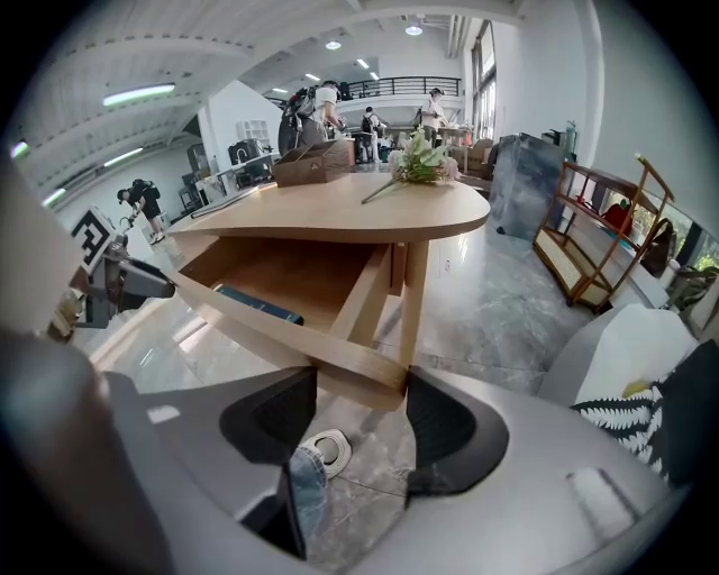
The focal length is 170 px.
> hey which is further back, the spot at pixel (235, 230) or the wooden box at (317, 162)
The wooden box at (317, 162)
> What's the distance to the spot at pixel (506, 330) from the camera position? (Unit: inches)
20.1 in
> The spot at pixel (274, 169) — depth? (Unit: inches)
16.7 in
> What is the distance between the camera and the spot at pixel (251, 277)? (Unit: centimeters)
21.7 cm
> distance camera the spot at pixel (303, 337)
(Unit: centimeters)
8.7 cm
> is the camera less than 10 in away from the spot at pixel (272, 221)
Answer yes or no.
Yes
